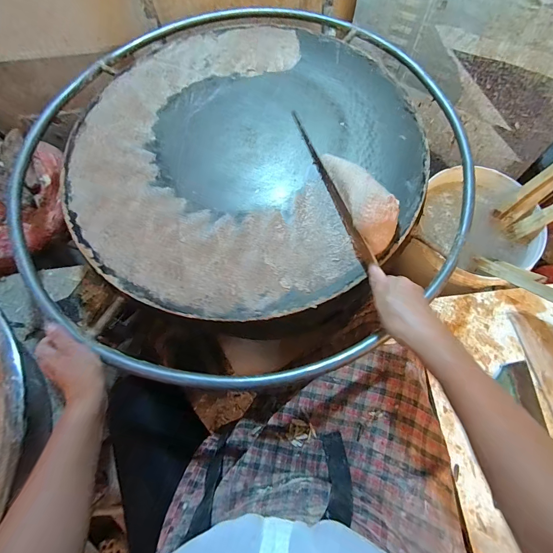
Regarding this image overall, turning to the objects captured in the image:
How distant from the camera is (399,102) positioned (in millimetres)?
563

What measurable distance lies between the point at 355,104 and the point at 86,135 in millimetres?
500

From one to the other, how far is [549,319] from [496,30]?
633 mm

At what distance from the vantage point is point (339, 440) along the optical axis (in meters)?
0.502

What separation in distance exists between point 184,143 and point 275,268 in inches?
11.54

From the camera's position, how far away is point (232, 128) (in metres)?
0.574

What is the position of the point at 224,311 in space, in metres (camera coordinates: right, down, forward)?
(-0.071, 0.047, 0.472)

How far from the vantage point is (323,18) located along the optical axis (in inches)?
28.01

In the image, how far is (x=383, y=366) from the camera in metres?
0.519

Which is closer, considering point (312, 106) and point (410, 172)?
point (410, 172)

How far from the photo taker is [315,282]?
1.541 ft

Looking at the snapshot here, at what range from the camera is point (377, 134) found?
54.7cm

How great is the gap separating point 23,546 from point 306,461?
0.325m

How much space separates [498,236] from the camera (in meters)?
0.717

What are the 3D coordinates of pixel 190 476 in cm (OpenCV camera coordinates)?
(-12.9, 30.8, 54.5)

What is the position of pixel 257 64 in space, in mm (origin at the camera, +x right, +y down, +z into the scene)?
(-36, -438, 623)

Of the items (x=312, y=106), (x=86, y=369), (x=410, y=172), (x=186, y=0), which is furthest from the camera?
(x=186, y=0)

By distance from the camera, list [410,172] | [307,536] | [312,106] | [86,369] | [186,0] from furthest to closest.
1. [186,0]
2. [312,106]
3. [410,172]
4. [86,369]
5. [307,536]

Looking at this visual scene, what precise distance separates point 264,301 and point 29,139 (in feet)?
1.825

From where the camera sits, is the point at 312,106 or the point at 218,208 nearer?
the point at 218,208

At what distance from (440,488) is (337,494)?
16.7 centimetres

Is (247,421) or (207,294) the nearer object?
(207,294)

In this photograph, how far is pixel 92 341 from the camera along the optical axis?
0.493 meters
